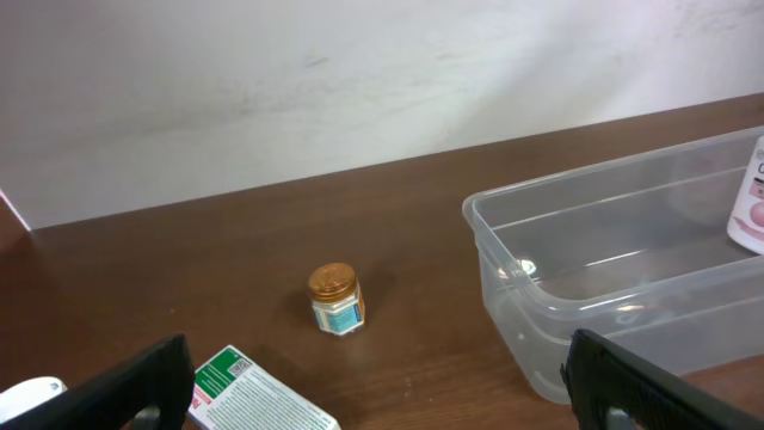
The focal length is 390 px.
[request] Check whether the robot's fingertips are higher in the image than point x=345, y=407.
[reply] Yes.
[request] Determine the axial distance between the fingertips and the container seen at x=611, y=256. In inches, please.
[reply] It's 9.2 inches.
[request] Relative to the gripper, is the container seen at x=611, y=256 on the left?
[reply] No
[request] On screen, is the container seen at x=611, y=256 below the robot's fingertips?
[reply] No.
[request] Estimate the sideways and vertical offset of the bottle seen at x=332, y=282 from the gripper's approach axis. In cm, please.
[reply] The sideways and vertical offset from the gripper's axis to the bottle seen at x=332, y=282 is 4.2 centimetres to the left and 11.5 centimetres down.
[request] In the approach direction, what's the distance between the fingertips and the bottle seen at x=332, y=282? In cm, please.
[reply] 19.0 centimetres along the approach axis.
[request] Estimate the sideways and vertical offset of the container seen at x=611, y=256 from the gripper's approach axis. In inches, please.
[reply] Move the gripper 8.3 inches to the right and 4.6 inches down.
